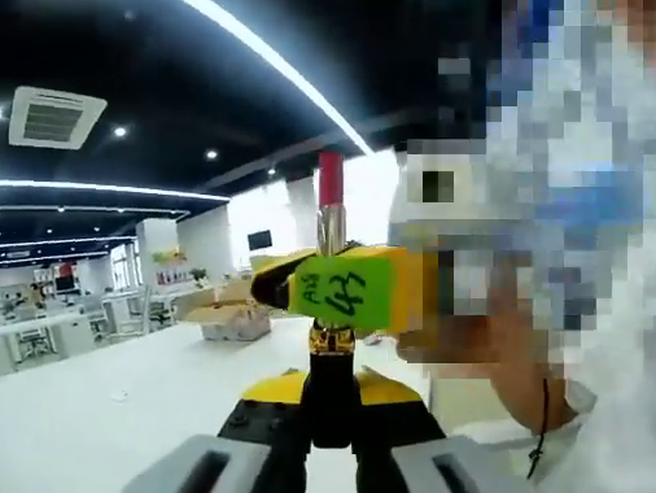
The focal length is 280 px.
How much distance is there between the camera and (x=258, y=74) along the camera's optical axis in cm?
258.5

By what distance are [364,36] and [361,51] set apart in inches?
9.14

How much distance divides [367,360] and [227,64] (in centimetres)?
295.3

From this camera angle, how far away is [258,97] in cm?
305.6

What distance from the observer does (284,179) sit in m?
6.225

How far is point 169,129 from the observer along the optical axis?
3072 mm

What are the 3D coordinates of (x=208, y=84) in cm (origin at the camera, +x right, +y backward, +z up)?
(-136.4, -248.3, 181.6)

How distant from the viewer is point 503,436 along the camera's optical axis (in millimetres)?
215

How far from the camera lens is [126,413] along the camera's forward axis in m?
0.363

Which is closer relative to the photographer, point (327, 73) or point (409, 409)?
point (409, 409)

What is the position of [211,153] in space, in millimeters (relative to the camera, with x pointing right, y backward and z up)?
(-1984, -4177, 1571)

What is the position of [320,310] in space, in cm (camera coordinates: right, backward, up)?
(-0.2, -8.2, -2.0)

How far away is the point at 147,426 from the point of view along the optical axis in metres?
0.331

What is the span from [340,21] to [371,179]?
3.605 metres

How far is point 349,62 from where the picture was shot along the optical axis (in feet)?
8.632

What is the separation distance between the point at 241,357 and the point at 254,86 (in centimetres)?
312.1

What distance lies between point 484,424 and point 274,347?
2.053ft

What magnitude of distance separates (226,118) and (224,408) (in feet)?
12.360

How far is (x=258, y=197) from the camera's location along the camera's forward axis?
6393mm

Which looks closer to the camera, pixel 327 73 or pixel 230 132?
pixel 327 73

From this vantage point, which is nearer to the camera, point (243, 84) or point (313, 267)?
point (313, 267)

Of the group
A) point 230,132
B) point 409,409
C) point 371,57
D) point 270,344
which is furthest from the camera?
point 230,132

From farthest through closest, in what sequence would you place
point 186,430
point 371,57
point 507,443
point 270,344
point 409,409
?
point 371,57 > point 270,344 > point 186,430 > point 507,443 > point 409,409
